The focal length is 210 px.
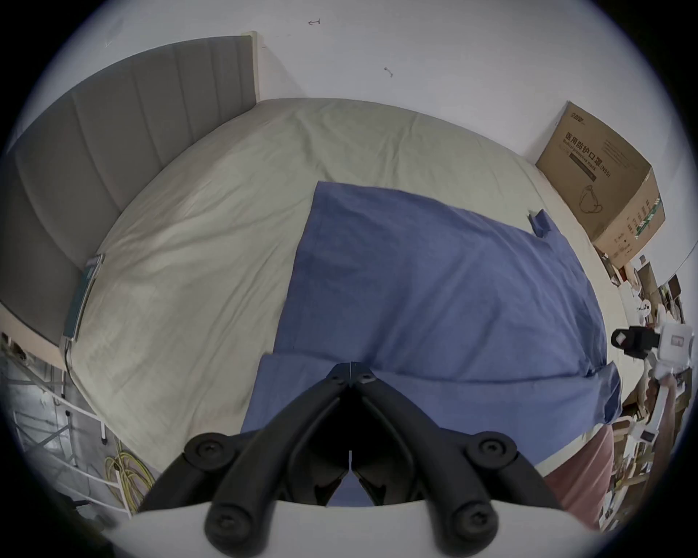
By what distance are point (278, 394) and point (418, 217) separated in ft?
0.916

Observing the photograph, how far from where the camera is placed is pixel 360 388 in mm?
82

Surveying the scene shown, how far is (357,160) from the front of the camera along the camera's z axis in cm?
34.8

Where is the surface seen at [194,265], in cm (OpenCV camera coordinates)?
(-18.5, -1.7, 20.3)

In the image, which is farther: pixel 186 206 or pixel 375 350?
pixel 186 206

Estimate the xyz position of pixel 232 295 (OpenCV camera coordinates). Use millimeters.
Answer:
(-121, 16, 191)

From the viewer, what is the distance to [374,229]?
0.255 meters

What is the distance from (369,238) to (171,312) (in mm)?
248

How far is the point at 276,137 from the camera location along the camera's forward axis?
0.388 metres

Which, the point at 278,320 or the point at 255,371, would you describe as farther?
the point at 278,320

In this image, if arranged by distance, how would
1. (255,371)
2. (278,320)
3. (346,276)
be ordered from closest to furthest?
1. (255,371)
2. (278,320)
3. (346,276)

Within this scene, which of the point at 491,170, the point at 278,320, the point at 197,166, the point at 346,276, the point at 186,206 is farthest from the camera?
the point at 491,170

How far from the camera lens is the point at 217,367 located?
0.154 metres

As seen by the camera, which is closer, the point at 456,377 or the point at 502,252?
the point at 456,377

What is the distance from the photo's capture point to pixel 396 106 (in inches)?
26.98

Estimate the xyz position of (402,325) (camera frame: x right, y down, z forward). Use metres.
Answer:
(0.053, 0.045, 0.196)

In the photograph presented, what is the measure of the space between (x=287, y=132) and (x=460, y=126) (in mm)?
800

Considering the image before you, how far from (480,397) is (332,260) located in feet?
0.712

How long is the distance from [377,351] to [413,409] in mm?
116

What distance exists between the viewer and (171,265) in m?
0.199

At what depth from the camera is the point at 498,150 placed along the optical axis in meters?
0.604

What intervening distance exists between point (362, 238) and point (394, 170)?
0.631 ft

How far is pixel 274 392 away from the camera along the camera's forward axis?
15.0 centimetres
